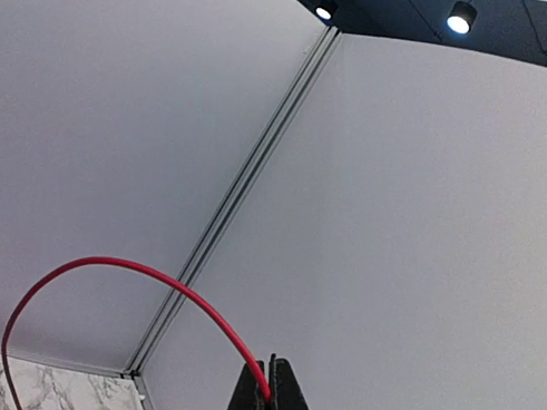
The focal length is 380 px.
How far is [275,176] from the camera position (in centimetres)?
76.6

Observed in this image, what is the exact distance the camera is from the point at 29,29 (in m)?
0.494

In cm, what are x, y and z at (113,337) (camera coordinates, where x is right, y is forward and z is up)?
(-38.1, 83.2, -32.1)

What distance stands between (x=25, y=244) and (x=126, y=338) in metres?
0.350

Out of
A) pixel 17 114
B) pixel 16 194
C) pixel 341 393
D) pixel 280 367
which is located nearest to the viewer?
pixel 280 367

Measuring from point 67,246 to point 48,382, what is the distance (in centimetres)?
29.8

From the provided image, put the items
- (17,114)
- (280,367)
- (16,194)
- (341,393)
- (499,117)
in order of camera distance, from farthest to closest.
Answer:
(16,194) → (17,114) → (341,393) → (499,117) → (280,367)

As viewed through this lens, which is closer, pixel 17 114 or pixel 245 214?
pixel 17 114

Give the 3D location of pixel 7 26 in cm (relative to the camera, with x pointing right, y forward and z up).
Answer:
(-43.2, 47.0, 28.3)

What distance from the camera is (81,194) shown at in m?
0.663

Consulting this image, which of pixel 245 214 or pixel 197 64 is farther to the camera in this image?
pixel 245 214

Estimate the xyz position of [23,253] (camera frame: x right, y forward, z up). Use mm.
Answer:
(-488, 642, -102)

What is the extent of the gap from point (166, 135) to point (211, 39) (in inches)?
7.94

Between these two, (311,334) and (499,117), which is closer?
(499,117)

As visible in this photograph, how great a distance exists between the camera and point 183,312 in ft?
2.738

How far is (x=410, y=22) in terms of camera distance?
384.6cm

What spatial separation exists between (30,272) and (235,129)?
0.521m

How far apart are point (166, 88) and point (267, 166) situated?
0.263 metres

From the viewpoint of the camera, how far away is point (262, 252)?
716 mm

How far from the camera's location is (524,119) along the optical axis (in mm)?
423

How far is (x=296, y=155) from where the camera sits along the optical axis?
74.1cm

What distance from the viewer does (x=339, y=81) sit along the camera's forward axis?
725 millimetres

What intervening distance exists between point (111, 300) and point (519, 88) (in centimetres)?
86.7
